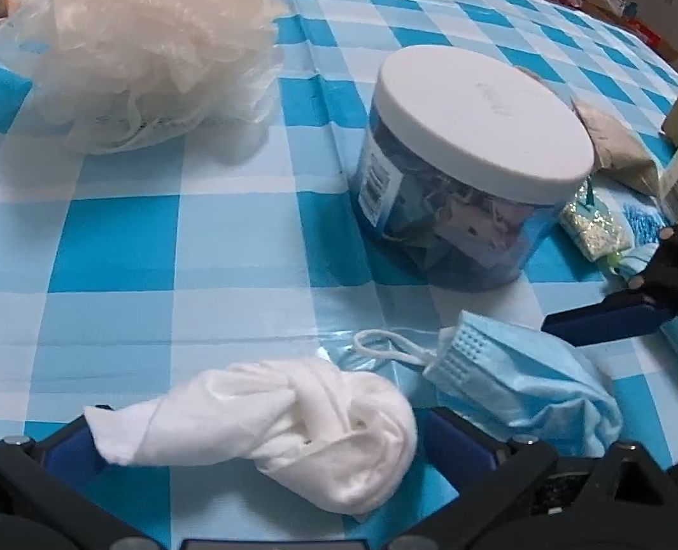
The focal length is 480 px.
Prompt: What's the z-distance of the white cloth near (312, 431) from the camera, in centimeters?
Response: 12.2 centimeters.

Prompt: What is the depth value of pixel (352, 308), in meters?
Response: 0.190 meters.

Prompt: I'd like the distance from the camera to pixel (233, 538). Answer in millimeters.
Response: 129 millimeters.

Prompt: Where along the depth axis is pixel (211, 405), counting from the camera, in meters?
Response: 0.117 meters.

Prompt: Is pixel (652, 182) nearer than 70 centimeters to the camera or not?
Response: Yes.

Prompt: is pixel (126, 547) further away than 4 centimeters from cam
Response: Yes.

